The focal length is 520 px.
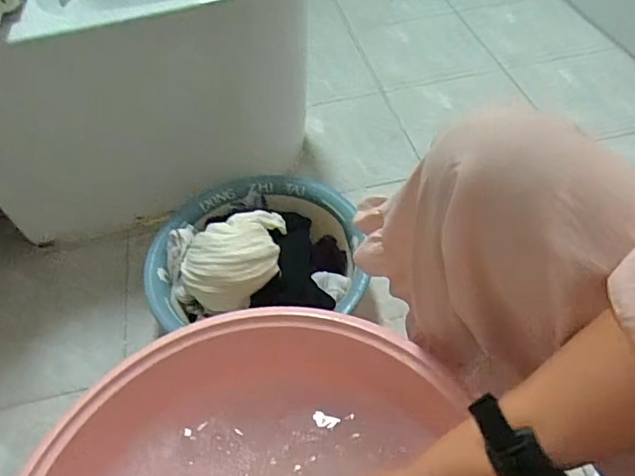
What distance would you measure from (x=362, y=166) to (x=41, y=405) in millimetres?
763

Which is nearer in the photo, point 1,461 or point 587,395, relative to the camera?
point 587,395

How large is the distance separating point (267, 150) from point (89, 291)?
47.4cm

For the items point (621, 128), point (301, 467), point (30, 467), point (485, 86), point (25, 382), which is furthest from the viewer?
point (485, 86)

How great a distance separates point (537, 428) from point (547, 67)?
1179 millimetres

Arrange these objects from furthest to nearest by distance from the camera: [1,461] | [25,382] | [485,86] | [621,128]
[485,86], [621,128], [25,382], [1,461]

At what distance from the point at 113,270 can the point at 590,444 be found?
853mm

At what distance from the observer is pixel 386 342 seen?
52.6 centimetres

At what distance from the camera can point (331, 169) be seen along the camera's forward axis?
1.140 m

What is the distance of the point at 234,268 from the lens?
2.313 ft

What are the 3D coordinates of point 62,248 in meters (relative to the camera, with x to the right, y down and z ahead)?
(-0.482, 0.021, 0.968)

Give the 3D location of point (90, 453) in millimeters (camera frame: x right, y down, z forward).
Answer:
(-270, 255, 609)

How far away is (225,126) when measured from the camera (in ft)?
3.517

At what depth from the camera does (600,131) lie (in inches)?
46.25

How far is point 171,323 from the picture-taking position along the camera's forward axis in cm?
73.6

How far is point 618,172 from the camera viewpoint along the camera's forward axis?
1195mm

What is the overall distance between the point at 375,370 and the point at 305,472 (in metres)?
0.136

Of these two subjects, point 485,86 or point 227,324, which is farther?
point 485,86

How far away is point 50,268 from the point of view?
953 millimetres

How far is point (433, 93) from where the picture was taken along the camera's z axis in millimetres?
1269

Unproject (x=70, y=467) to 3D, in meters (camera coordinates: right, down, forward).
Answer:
(-0.291, 0.270, 0.604)

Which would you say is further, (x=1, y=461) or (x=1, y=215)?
(x=1, y=215)

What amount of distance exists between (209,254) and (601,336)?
0.517 meters
